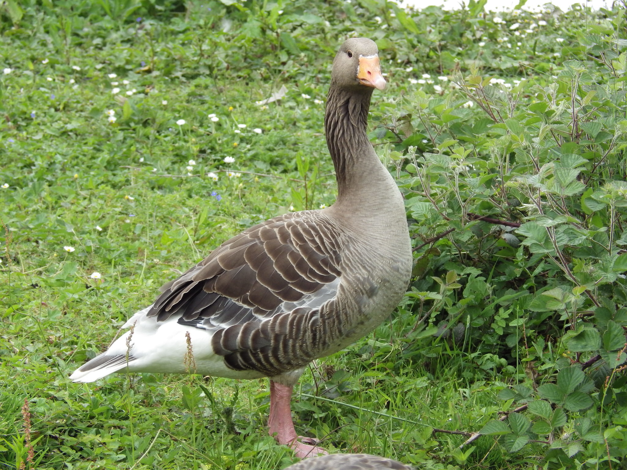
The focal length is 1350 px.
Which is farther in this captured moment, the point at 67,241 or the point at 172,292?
the point at 67,241

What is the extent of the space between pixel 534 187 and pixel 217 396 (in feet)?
7.56

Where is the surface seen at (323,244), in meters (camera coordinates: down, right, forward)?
(0.05, 0.05, 7.25)

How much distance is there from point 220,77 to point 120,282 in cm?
664

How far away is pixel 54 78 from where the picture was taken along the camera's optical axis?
15805mm

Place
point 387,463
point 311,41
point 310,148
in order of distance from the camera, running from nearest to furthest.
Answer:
1. point 387,463
2. point 310,148
3. point 311,41

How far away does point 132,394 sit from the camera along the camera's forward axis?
7758 mm

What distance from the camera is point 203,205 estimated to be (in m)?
12.1

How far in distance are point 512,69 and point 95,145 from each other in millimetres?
5305

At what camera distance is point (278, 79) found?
52.5 ft

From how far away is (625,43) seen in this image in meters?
7.94

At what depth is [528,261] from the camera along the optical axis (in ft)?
26.6

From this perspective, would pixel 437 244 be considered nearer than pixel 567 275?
No

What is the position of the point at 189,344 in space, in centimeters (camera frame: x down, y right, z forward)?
(49, -56, 609)

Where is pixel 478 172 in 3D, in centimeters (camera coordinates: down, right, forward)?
(-41, 109, 893)

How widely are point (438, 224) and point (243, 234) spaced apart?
1637 millimetres

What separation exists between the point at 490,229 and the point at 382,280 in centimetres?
161

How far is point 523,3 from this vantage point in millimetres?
17797

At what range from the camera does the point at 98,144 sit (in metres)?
13.7

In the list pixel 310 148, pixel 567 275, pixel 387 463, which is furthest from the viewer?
pixel 310 148

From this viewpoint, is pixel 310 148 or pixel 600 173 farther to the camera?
pixel 310 148

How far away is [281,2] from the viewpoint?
17016 mm

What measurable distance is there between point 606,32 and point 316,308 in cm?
298
